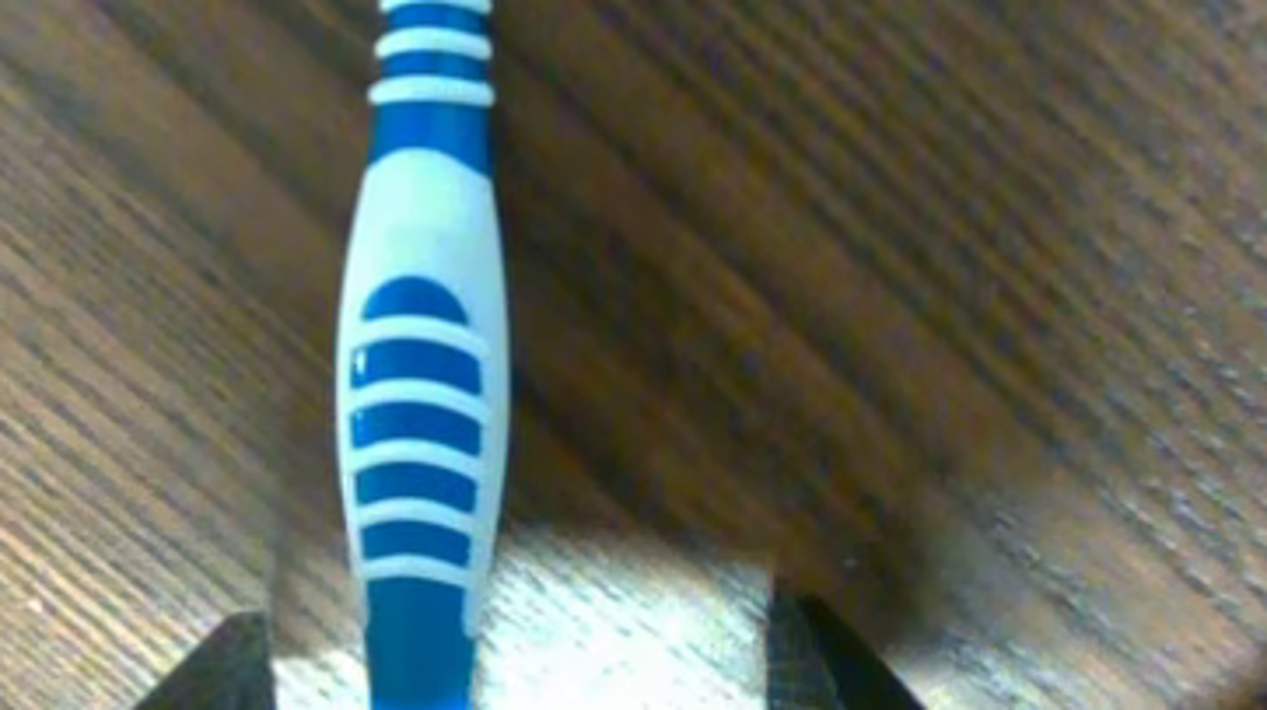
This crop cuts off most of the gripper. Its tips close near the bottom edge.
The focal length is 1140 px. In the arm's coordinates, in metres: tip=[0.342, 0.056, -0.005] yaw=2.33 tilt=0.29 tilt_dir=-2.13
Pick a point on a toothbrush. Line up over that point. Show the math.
Toothbrush: pixel (414, 393)
Spot straight below the gripper: (473, 679)
Gap right in the image ≈ -0.004 m
Gap up in the image ≈ 0.027 m
Image right, in the arm's axes = (cos(yaw), sin(yaw)) = (cos(2.33), sin(2.33)) = (-0.688, 0.725)
Image up, in the arm's axes = (-sin(yaw), cos(yaw)) = (-0.725, -0.688)
Move = gap right × image right + gap up × image up = -0.004 × (-0.688, 0.725) + 0.027 × (-0.725, -0.688) = (-0.017, -0.021) m
New position = tip + move = (0.342, 0.056) + (-0.017, -0.021) = (0.325, 0.035) m
Distance to move = √((-0.017)² + (-0.021)²) = 0.027 m
Lined up to begin with (within 0.02 m)? 0.027 ≥ 0.02, so no
